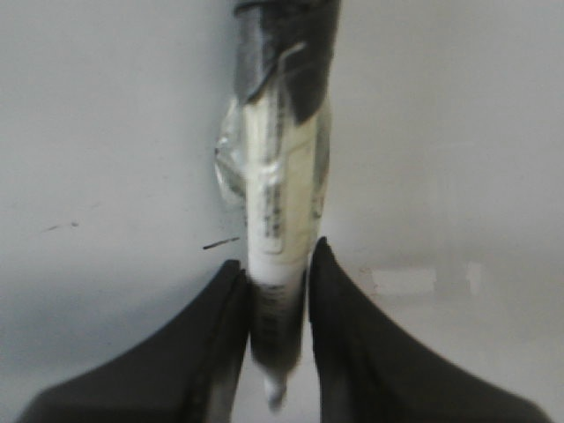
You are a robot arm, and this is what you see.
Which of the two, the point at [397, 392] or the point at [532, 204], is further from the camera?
point at [532, 204]
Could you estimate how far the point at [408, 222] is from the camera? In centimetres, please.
13.6
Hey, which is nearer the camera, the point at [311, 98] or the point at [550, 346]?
point at [311, 98]
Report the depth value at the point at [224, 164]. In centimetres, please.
12.1
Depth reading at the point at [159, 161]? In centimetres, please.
12.1
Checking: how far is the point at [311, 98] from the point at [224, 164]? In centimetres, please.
3.8
